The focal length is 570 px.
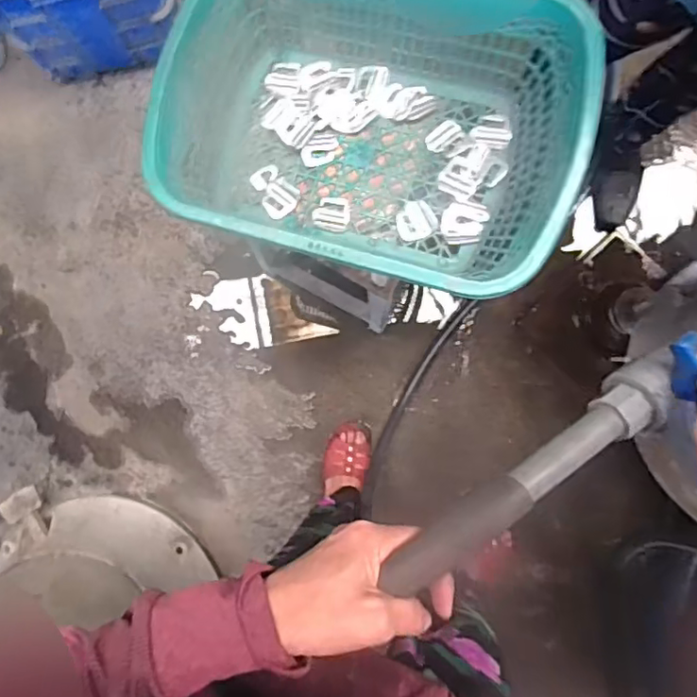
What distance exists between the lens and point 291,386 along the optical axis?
54.37 inches

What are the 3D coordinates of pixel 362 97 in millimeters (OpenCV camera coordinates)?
(16, -342, 751)

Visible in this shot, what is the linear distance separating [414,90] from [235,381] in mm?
847

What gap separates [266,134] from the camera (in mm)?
747

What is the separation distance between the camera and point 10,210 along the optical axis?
138.7 cm

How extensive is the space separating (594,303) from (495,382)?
272 millimetres

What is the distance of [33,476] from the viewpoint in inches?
54.45

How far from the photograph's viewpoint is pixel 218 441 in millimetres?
1373

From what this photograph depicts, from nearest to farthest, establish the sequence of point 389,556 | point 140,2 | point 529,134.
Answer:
point 389,556 → point 529,134 → point 140,2

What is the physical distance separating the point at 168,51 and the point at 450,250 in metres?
0.423

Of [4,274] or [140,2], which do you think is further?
[4,274]

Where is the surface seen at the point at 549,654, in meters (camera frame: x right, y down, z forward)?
(0.409, 0.635, 1.371)

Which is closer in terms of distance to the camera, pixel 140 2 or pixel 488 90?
pixel 488 90

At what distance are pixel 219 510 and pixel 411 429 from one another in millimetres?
491

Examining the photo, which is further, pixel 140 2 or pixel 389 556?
pixel 140 2

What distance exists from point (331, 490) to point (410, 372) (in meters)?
0.324

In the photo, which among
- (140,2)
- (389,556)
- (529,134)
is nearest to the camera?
(389,556)

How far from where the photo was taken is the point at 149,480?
1375 millimetres

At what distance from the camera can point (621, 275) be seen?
1347mm

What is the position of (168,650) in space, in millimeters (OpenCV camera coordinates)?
(-102, 165, 326)

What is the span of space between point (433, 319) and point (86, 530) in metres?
0.918

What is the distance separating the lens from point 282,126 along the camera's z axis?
0.741m

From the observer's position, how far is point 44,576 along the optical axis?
103.8 centimetres
